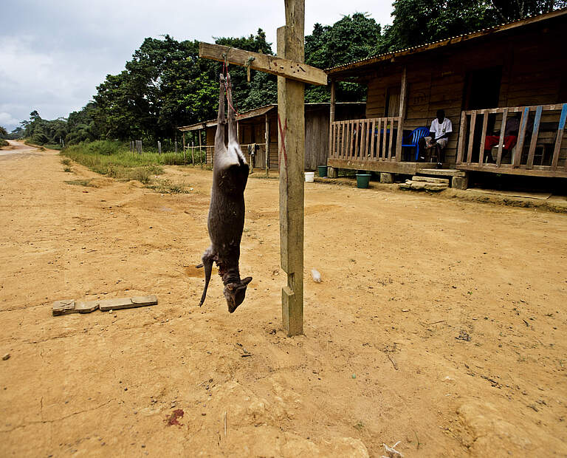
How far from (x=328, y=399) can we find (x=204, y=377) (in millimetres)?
836

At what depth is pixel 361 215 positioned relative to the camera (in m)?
6.66

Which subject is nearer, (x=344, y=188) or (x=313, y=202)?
(x=313, y=202)

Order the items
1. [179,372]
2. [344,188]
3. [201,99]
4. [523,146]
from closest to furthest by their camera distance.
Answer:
1. [179,372]
2. [523,146]
3. [344,188]
4. [201,99]

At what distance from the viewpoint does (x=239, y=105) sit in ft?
82.7

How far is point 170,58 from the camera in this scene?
3203cm

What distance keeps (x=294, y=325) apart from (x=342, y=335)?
0.44 m

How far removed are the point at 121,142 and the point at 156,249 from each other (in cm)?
3189

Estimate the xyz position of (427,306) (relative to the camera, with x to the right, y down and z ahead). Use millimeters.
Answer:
(1460, 788, 3178)

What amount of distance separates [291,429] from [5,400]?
166cm

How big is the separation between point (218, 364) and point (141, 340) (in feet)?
2.32

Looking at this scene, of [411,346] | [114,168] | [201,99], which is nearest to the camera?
[411,346]

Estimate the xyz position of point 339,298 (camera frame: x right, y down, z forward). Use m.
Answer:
(0.60, 0.75, 3.39)

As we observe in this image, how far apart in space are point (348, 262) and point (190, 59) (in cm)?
3306

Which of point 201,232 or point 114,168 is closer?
point 201,232

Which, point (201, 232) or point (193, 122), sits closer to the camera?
point (201, 232)

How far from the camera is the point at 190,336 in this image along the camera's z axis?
2.60 m

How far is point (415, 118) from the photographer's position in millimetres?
10789

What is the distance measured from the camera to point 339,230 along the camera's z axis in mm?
5699

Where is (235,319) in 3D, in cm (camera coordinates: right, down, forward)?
(-45, 84, 291)

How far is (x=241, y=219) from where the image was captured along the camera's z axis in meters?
2.06

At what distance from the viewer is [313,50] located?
23.3 metres

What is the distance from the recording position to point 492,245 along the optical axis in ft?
15.4
